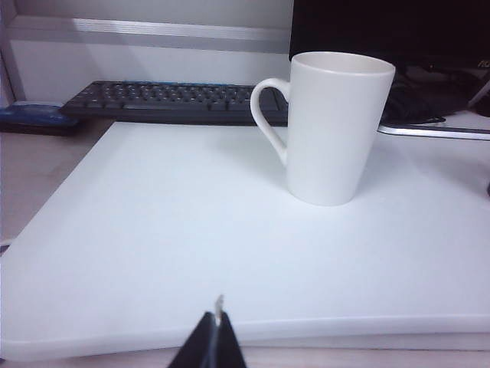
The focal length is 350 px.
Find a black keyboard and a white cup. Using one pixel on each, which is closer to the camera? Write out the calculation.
Black keyboard: pixel (123, 101), depth ≈ 46.4 cm
White cup: pixel (335, 93), depth ≈ 26.7 cm
Compare the depths: 26.7 < 46.4
Closer: white cup
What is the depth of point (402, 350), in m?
0.248
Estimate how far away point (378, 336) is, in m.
0.233
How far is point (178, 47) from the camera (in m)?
0.550
